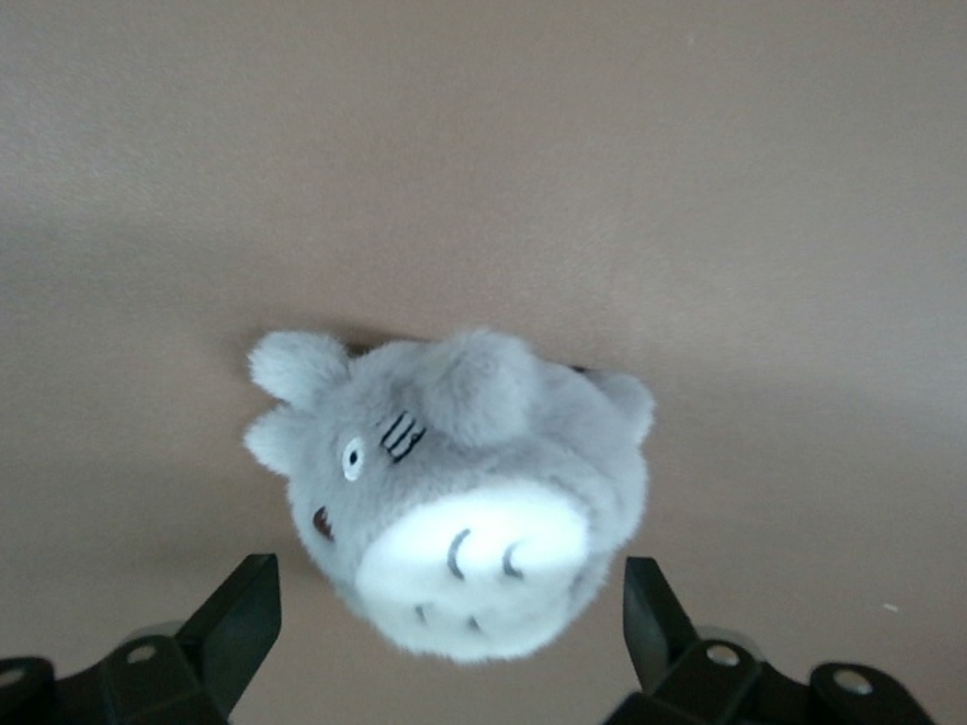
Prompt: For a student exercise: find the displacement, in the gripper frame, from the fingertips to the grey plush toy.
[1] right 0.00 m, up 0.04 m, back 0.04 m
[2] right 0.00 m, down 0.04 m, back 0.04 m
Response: 1

